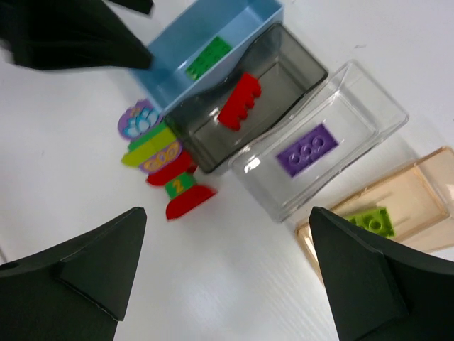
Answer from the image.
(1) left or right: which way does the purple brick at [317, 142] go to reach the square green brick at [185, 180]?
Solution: left
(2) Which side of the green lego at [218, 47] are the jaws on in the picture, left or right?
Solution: right
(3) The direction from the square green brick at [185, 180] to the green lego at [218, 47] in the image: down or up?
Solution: up
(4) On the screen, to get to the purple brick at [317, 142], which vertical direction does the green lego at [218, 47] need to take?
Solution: down
